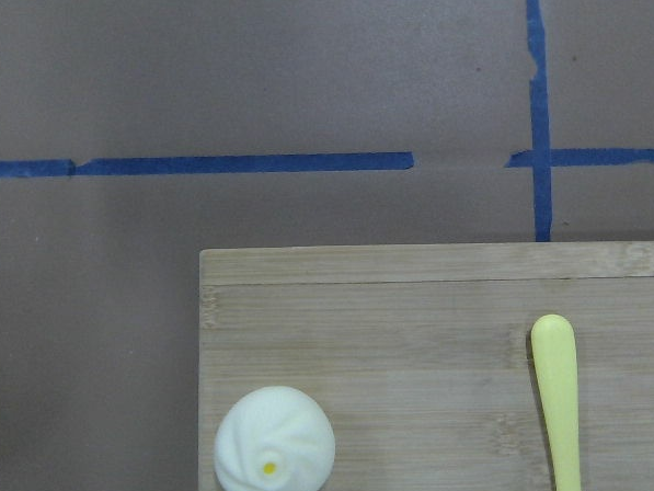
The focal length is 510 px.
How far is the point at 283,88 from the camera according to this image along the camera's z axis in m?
0.293

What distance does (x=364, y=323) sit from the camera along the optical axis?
26.8 centimetres

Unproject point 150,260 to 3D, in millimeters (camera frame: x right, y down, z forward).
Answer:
(-100, 8, 290)

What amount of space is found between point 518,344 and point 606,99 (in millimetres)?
149

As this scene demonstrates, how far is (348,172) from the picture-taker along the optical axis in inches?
11.37

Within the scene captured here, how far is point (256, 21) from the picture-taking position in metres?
0.296

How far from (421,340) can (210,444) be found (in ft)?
0.404

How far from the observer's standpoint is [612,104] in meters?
0.285

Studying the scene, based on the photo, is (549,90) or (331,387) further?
(549,90)

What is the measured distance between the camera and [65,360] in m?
0.288

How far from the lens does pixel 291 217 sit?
0.288 m

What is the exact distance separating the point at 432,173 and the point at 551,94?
82 mm

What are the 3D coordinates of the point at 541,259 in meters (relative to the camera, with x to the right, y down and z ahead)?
(0.113, 0.007, 0.266)

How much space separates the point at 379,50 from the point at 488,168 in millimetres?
92

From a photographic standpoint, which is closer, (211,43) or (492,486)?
(492,486)

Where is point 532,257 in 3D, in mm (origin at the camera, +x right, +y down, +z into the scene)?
(109, 6, 266)

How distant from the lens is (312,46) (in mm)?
294

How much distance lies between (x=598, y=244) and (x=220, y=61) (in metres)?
0.233

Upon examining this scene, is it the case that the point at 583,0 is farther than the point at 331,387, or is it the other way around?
the point at 583,0

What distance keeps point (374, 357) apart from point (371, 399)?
22 mm

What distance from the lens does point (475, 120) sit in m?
0.288
